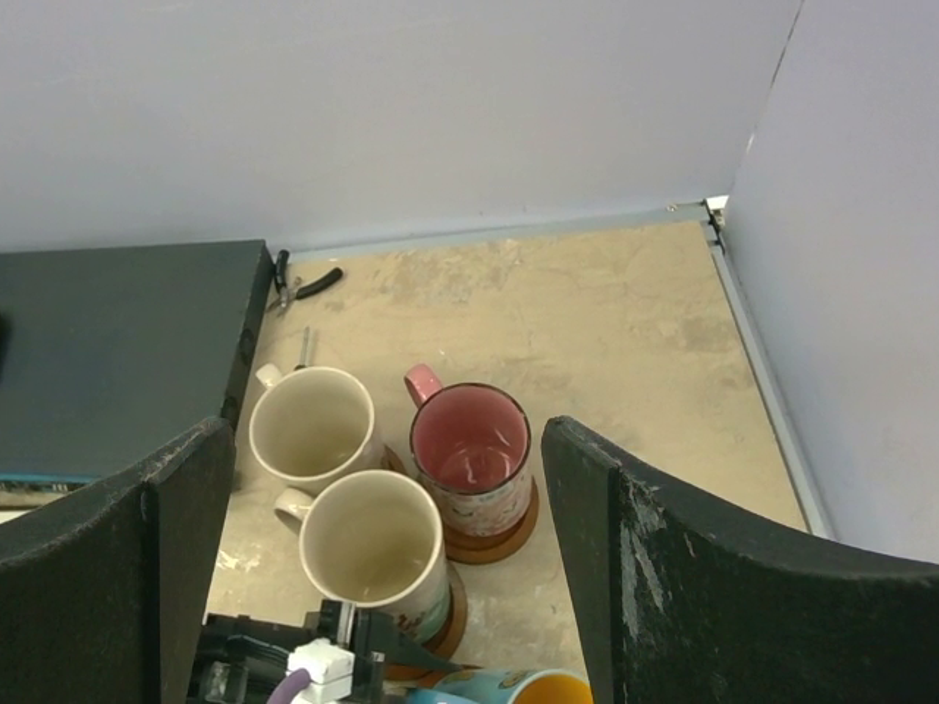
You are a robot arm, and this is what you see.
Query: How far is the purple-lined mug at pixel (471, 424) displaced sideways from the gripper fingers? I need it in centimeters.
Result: Right 6cm
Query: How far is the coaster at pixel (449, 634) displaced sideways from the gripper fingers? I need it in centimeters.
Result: Right 4cm
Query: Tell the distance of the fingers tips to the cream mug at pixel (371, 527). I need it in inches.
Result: 13in
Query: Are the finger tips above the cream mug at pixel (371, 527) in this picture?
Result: Yes
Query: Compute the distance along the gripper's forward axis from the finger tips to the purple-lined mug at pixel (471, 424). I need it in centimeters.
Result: 19cm
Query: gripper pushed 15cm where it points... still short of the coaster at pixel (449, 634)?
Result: No
